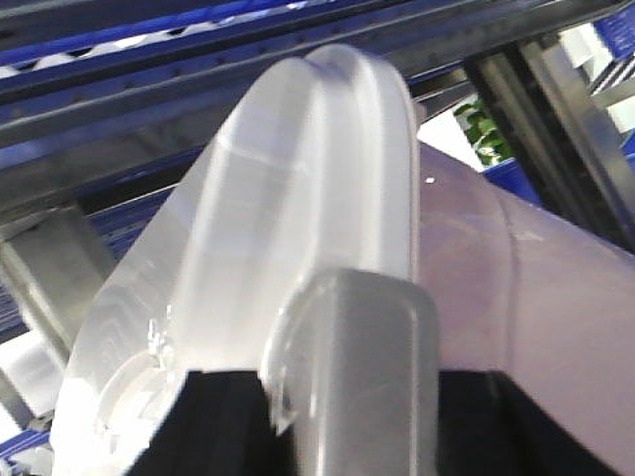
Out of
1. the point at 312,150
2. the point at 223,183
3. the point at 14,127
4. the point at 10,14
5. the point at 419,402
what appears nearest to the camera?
the point at 419,402

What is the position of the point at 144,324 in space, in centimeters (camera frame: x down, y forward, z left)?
(2.6, 19.7, 5.1)

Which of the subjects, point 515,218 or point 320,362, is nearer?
point 320,362

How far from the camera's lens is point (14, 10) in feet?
1.020

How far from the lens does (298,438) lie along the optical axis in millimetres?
94

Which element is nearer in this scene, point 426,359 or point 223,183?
point 426,359

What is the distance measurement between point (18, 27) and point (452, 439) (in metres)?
0.315

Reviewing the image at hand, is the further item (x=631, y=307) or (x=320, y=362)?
(x=631, y=307)

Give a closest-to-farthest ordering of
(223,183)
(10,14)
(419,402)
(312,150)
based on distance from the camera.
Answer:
(419,402) → (312,150) → (223,183) → (10,14)

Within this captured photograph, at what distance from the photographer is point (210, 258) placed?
0.159 metres

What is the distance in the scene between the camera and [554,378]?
5.64 inches

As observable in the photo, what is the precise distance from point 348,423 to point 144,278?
0.136 metres

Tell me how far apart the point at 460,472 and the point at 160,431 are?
41 mm

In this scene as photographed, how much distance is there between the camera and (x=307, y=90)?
137 mm

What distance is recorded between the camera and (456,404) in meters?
0.097

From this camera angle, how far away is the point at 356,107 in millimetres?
126

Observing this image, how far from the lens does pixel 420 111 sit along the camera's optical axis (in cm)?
14.0

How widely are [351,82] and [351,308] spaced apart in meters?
0.054

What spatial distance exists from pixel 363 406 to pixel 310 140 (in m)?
0.059

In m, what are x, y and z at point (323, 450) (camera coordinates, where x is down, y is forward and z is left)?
(0.029, 0.089, -0.001)

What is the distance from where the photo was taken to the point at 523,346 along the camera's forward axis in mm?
140

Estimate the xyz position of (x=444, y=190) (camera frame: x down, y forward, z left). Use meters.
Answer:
(-0.011, 0.153, -0.030)

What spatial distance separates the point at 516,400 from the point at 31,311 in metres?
0.429
